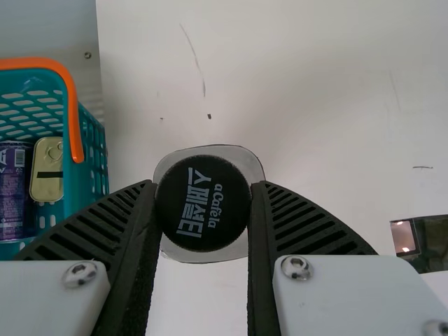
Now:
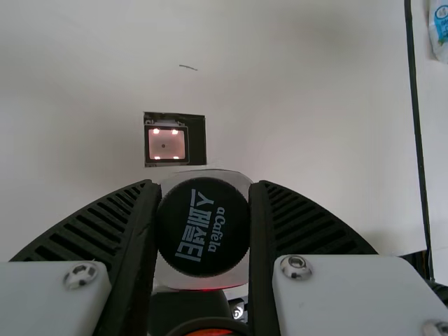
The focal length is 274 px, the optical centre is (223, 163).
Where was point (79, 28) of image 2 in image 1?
[322, 155]
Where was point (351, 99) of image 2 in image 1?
out of view
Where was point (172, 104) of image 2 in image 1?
[415, 208]
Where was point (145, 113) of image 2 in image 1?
[391, 222]
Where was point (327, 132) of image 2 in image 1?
out of view
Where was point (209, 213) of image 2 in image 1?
moved
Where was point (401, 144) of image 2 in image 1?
out of view
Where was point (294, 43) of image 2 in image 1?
out of view
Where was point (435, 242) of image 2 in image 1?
out of view
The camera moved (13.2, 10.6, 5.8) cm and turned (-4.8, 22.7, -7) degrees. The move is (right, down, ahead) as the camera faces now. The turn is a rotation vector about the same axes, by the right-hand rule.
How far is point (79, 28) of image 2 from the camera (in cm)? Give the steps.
In image 1: (322, 155)
Lens distortion: small
Corrected for the turn = (322, 155) rotated by (4.8, -22.7, 7) degrees = (211, 138)
Parallax in x = 211 − 79 = 132 px
Pixels from centre = 211 − 223 = -12 px
Depth = (focal length × move right − pixels from centre × move ahead) / parallax = (274 × 13.2 − (-12) × 5.8) / 132 = (3616.8 − (-69.6)) / 132 = 3686.4 / 132 = 27.9 cm
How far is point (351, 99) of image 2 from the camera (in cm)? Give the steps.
In image 1: out of view, so can't triangulate
Depth ≈ 41.0 cm
